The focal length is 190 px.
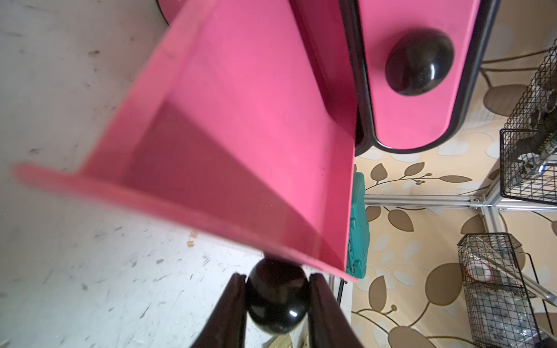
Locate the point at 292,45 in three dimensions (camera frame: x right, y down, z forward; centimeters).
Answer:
(1.0, -7.7, 12.6)

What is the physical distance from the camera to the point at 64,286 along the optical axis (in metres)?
0.094

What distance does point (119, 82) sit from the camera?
11.5 cm

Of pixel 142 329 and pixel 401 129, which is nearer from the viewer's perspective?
pixel 142 329

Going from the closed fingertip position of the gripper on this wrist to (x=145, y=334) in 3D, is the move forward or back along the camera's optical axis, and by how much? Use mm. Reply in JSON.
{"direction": "forward", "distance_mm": 28}

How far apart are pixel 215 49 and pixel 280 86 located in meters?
0.047

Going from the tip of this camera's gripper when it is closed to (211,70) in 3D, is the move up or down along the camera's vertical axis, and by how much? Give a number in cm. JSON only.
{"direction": "up", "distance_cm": 9.4}

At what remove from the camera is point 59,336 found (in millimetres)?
92

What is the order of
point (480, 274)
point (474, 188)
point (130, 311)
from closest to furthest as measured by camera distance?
point (130, 311), point (480, 274), point (474, 188)

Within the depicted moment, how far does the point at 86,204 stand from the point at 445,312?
868mm

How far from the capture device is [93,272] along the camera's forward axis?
103mm

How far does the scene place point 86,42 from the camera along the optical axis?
0.342ft

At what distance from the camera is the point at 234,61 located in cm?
9.3

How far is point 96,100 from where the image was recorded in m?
0.106

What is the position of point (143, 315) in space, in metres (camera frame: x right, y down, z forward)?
(-0.085, 0.084, 0.123)

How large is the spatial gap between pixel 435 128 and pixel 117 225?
22.8cm

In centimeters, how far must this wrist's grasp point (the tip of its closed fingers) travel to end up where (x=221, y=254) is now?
9.9

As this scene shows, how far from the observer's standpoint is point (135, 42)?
0.122 metres

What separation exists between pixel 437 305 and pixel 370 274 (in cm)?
19.5

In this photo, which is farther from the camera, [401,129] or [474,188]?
[474,188]

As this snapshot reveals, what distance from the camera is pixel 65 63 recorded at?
97 millimetres

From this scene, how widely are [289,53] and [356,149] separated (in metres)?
0.105

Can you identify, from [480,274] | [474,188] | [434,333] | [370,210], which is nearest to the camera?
[480,274]

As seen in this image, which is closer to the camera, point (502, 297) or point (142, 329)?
point (142, 329)

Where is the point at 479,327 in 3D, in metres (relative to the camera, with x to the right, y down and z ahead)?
(0.497, 0.356, 0.476)

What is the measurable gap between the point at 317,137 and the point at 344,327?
0.131 m

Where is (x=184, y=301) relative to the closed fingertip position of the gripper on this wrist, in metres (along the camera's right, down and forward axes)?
(-0.070, 0.040, 0.051)
